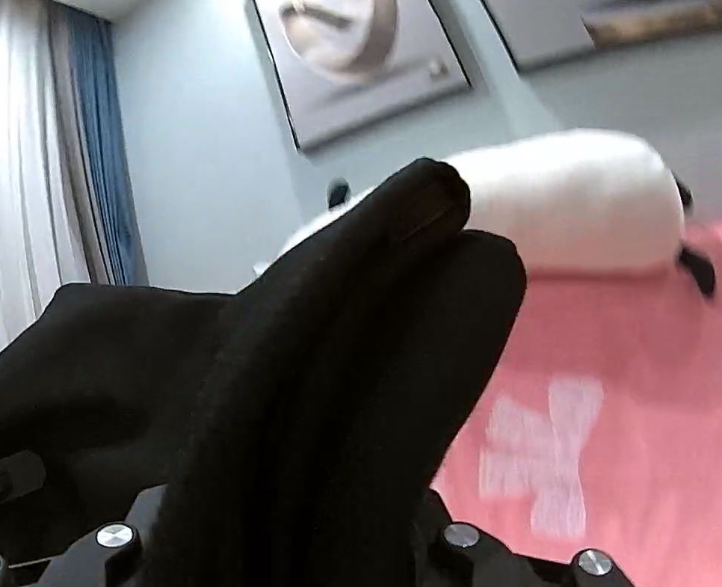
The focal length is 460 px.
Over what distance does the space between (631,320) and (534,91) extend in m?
0.543

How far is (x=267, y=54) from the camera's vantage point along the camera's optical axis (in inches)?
45.57

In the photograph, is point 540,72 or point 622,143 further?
point 540,72

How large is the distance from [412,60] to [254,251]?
0.649m

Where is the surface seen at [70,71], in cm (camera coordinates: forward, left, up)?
(126.2, 99.0, 82.7)

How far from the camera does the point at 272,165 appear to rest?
1.172m

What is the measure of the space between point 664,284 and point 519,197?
1.073 feet

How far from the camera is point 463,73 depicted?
3.157ft

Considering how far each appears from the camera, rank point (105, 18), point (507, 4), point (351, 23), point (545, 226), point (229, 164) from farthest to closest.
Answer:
1. point (105, 18)
2. point (229, 164)
3. point (351, 23)
4. point (507, 4)
5. point (545, 226)

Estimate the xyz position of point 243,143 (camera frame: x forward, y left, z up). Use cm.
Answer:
(120.2, 31.4, 42.2)

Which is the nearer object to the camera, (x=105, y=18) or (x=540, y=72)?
(x=540, y=72)

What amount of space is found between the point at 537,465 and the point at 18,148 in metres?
1.581

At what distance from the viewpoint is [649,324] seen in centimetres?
71.9

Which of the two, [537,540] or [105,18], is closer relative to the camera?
[537,540]

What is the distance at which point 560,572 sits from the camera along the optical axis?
0.073 m

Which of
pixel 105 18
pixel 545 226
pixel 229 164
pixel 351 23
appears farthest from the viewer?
pixel 105 18

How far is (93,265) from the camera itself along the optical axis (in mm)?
1239

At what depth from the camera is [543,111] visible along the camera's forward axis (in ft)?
3.059

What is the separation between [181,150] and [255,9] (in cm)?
49.7

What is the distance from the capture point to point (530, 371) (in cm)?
79.9

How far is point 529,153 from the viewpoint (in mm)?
776

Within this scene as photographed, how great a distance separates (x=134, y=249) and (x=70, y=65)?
29.76 inches

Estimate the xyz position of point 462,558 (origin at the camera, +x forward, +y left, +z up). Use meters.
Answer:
(0.074, -0.021, -0.048)
